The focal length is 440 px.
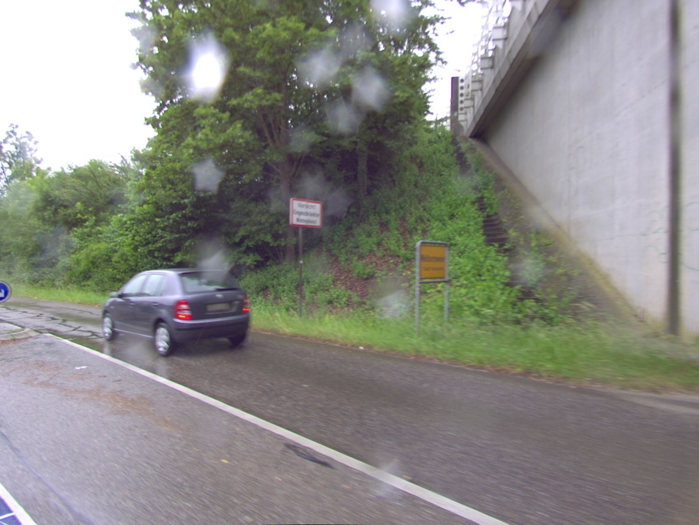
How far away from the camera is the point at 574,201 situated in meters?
11.4

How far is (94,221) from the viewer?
2132cm

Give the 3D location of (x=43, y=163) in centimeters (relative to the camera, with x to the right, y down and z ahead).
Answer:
(-2954, -928, 3987)

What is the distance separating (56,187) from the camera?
83.3ft

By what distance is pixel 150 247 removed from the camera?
1571cm

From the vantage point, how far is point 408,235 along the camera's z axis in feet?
46.0

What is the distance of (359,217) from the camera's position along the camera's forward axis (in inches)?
695

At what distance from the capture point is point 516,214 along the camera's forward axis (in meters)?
13.6

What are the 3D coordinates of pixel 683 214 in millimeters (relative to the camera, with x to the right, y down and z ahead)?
(4974, -704, 6934)

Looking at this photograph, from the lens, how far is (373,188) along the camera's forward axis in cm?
2032

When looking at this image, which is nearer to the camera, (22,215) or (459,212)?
(459,212)

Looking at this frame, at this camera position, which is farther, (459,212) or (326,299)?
(459,212)

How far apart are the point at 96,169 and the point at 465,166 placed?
22213mm

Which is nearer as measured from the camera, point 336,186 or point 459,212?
point 459,212

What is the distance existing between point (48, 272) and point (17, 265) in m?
8.89

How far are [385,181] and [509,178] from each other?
6.09 m

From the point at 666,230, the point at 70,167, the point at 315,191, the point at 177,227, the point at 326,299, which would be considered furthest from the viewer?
the point at 70,167

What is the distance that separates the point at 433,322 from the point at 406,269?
3.82m

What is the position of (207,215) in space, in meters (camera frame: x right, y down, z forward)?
(-5.18, -1.66, 15.59)

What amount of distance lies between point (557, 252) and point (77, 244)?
76.6 feet

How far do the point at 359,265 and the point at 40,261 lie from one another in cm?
2121

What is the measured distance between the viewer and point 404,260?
42.2 ft

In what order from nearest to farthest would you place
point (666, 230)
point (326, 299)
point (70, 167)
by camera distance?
point (666, 230)
point (326, 299)
point (70, 167)
